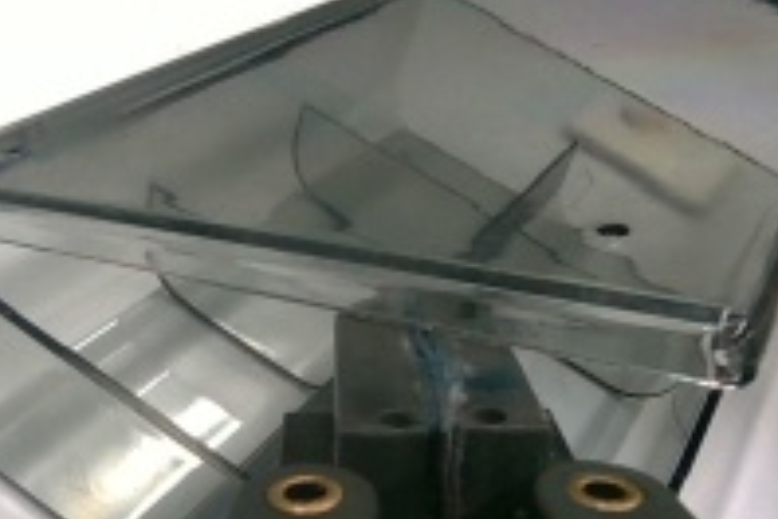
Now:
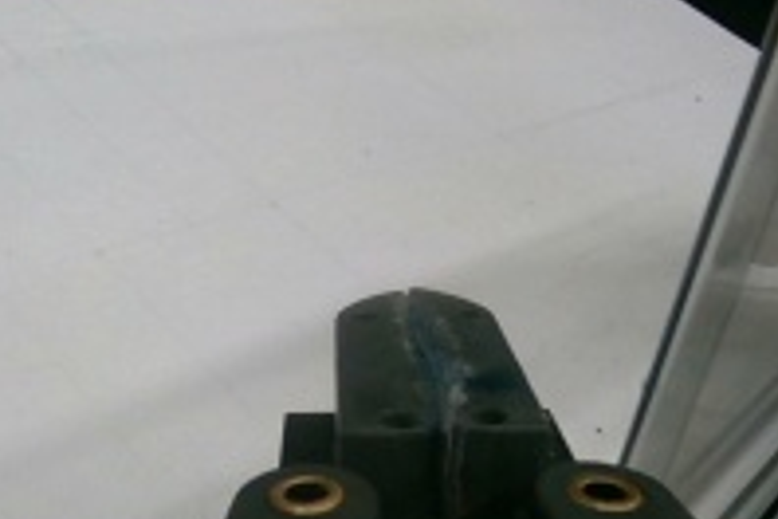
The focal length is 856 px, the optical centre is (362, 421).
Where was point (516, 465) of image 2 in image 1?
on the gripper
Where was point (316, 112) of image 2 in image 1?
out of view
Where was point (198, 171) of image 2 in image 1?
out of view
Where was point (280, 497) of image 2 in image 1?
on the gripper
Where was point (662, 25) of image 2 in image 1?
out of view
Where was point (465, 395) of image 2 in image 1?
on the gripper
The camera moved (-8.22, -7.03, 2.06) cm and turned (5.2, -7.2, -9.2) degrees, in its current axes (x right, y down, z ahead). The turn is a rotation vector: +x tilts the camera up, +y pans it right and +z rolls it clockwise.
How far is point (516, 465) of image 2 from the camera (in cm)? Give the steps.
In image 1: it moves with the camera, so can't triangulate
Estimated depth ~ 8.6 cm
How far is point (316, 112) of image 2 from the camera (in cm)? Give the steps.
In image 1: out of view, so can't triangulate
Estimated depth ~ 30.4 cm
